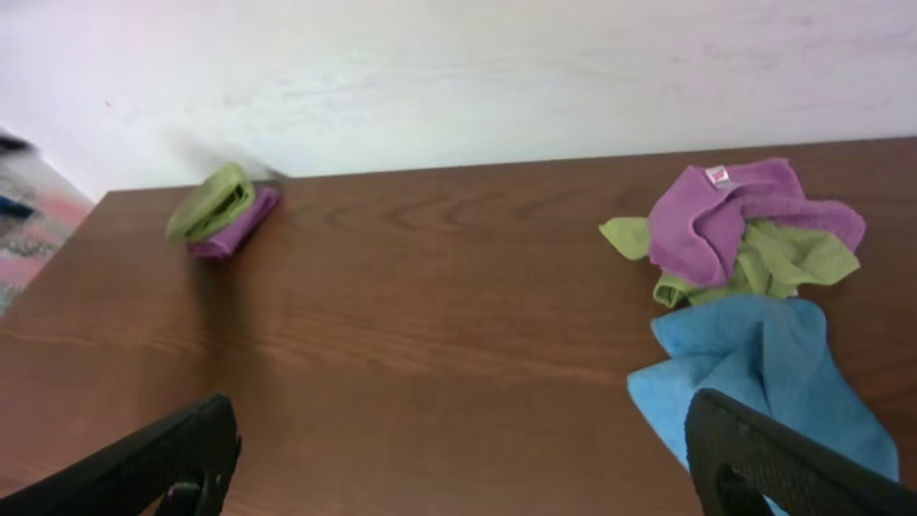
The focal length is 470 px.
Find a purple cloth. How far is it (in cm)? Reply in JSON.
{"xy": [698, 214], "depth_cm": 45.5}
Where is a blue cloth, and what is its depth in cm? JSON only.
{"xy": [742, 343], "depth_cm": 41.7}
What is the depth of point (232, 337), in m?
0.655
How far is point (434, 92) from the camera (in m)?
0.683
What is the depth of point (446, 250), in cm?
65.1
